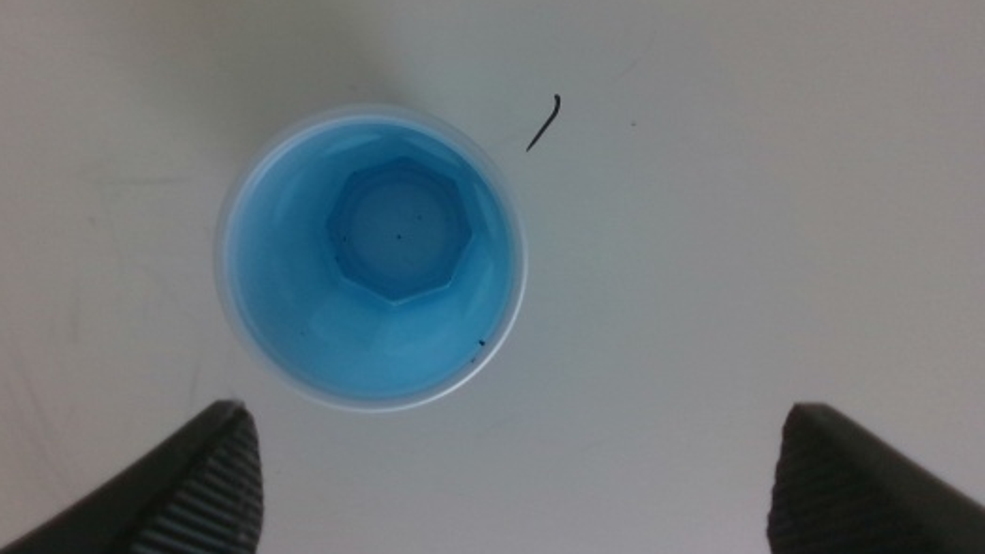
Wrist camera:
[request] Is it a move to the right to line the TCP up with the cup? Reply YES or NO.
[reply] NO
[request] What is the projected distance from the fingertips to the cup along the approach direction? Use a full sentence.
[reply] Counting only the direction the gripper points, the cup is ahead of the jaw tips by 0.154 m.
